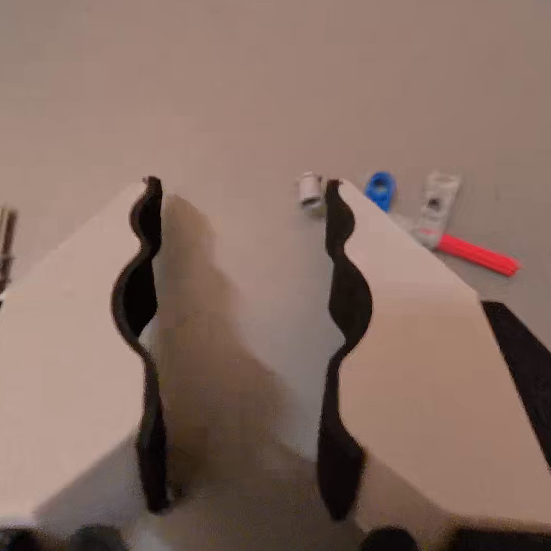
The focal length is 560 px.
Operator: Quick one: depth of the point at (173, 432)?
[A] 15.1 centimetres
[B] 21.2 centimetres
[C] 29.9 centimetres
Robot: A
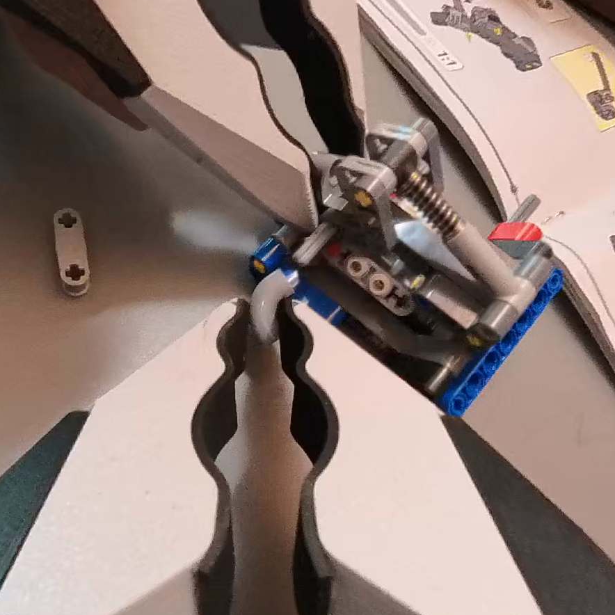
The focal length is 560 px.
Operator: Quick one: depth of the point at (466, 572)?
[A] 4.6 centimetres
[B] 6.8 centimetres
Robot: B
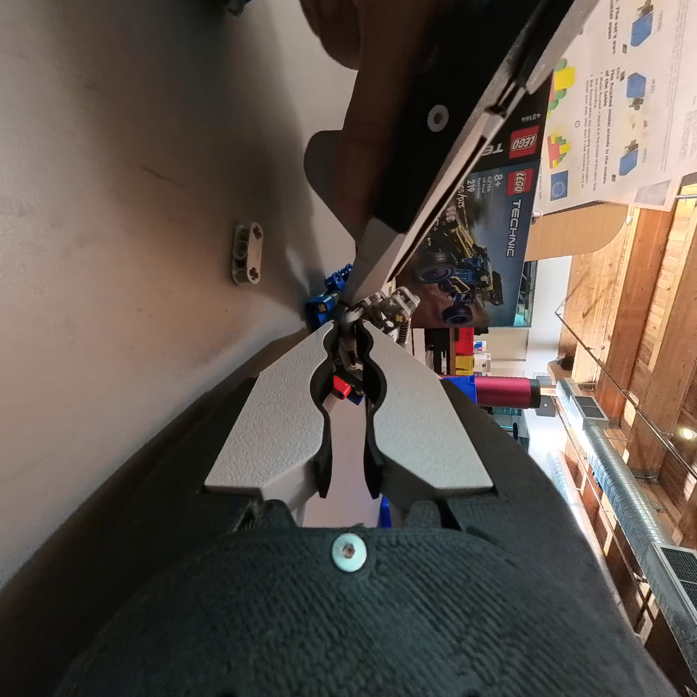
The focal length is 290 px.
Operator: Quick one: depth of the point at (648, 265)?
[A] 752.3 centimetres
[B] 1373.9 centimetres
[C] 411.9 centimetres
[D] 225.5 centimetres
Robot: C
